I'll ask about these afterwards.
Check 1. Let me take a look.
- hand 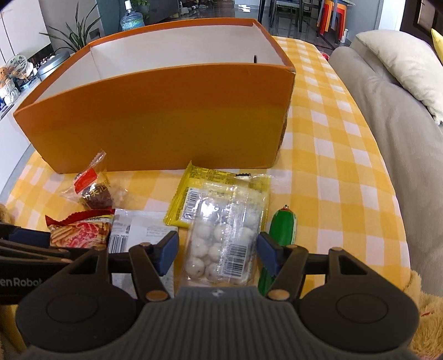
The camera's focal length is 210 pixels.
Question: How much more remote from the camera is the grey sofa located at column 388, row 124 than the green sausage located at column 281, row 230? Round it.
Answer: Roughly 20 cm farther from the camera.

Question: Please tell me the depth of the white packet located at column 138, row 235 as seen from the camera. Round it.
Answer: Looks like 16 cm.

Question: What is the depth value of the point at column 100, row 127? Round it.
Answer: Close to 17 cm.

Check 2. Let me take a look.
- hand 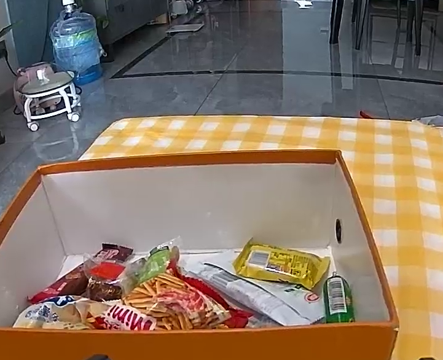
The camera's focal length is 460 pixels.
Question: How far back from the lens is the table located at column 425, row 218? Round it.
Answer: Close to 50 cm.

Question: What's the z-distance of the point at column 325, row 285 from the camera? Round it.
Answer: It's 37 cm away.

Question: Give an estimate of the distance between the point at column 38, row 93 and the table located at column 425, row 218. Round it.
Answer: The distance is about 181 cm.

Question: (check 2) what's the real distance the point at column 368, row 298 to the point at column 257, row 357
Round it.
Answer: Approximately 10 cm.

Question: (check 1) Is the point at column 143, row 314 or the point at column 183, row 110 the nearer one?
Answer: That's the point at column 143, row 314.

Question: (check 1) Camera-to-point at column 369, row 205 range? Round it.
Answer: It's 18 cm away.

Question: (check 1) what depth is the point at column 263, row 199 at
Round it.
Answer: About 15 cm.

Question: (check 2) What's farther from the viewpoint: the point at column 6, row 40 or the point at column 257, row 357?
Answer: I think the point at column 6, row 40.

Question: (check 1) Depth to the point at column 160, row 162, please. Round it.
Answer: 21 cm, roughly.

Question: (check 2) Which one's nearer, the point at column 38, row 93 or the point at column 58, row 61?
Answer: The point at column 38, row 93 is nearer the lens.

